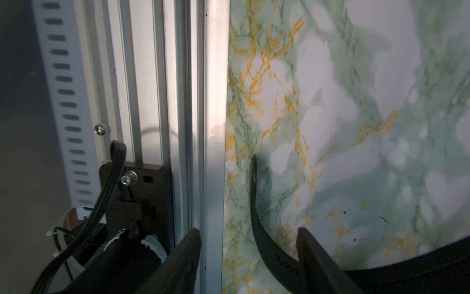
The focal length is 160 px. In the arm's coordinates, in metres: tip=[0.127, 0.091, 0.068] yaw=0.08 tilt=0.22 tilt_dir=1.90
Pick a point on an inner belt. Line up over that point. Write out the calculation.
Inner belt: pixel (253, 203)
Spot straight below the gripper: (247, 186)
Error right in the image ~ 0.006 m
Error up in the image ~ -0.013 m
Image right, in the arm's axes = (cos(yaw), sin(yaw)) = (cos(0.08), sin(0.08)) = (0.997, 0.080)
Image up, in the arm's axes = (-sin(yaw), cos(yaw)) = (-0.080, 0.997)
Move = error right * image right + error up * image up = 0.006 * (0.997, 0.080) + (-0.013) * (-0.080, 0.997) = (0.007, -0.012) m
Target = tip + move = (0.127, 0.091) + (0.007, -0.012) = (0.134, 0.079) m
Length of the move = sqrt(0.007**2 + (-0.012)**2) = 0.014 m
Already lined up (within 0.02 m)? 0.014 < 0.02, so yes
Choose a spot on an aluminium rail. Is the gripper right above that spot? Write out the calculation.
Aluminium rail: pixel (178, 102)
Spot straight below the gripper: (247, 186)
Error right in the image ~ -0.061 m
Error up in the image ~ 0.070 m
Image right, in the arm's axes = (cos(yaw), sin(yaw)) = (cos(0.08), sin(0.08)) = (0.997, 0.080)
Image up, in the arm's axes = (-sin(yaw), cos(yaw)) = (-0.080, 0.997)
Move = error right * image right + error up * image up = -0.061 * (0.997, 0.080) + 0.070 * (-0.080, 0.997) = (-0.066, 0.065) m
Target = tip + move = (0.127, 0.091) + (-0.066, 0.065) = (0.061, 0.156) m
Length of the move = sqrt((-0.066)**2 + 0.065**2) = 0.093 m
Lined up (within 0.02 m)? 0.093 >= 0.02, so no
